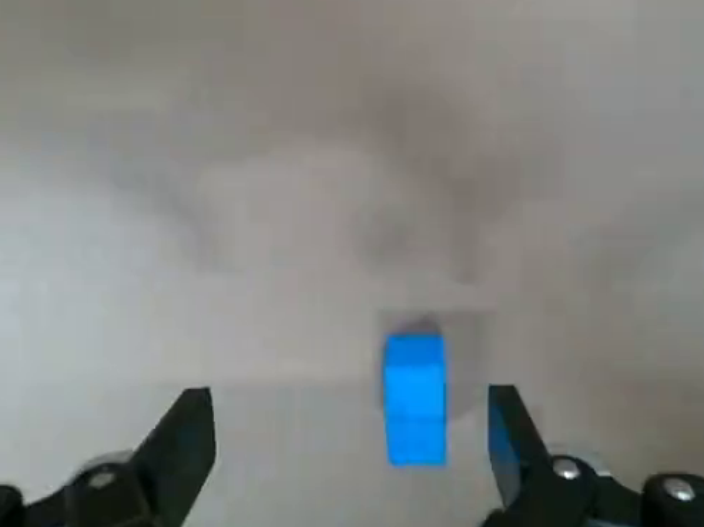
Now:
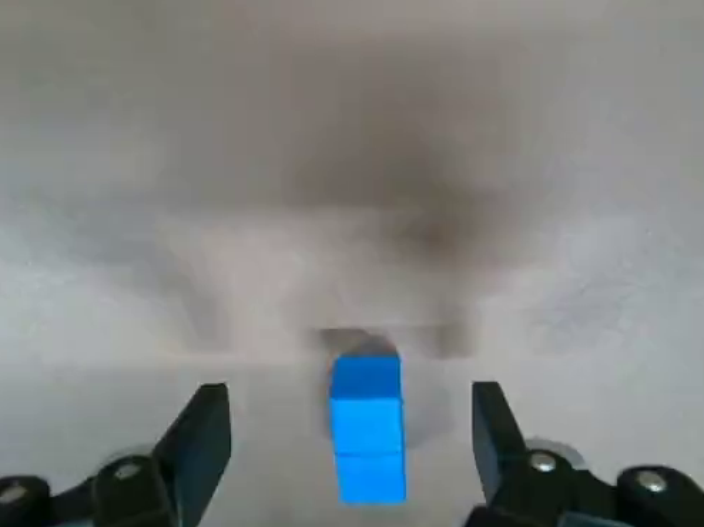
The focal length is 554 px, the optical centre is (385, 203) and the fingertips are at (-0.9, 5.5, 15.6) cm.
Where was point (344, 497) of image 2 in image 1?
[391, 460]
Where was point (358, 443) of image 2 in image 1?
[405, 412]
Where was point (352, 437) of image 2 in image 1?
[400, 407]
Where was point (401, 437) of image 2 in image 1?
[443, 409]
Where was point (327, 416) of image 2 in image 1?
[378, 388]
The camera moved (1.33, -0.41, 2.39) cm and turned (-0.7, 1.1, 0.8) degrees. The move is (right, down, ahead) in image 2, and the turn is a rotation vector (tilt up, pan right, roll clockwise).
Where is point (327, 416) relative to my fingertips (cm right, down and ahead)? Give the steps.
In image 1: (378, 388)
Lens distortion: small
With the camera's turn undone = (378, 388) rotated by (0.7, -1.1, -0.8) degrees = (370, 381)
Parallax in x = 370 - 327 = 43 px
Pixels from centre = 370 - 385 = -15 px
Depth = (focal length * move right - pixels from centre * move ahead) / parallax = (554 * 1.33 - (-15) * 2.39) / 43 = (736.82 - (-35.85)) / 43 = 772.67 / 43 = 18.0 cm
Right of the camera = (x - centre x) * depth / focal length = (327 - 385) * 18.0 / 554 = -1.9 cm
Down from the camera = (y - centre y) * depth / focal length = (416 - 203) * 18.0 / 554 = 6.9 cm
From the fingertips = (right, down, depth) - fingertips = (-1.9, 6.9, 18.0) - (-0.9, 5.5, 15.6) = (-1.0, 1.4, 2.4) cm
Between the fingers? no
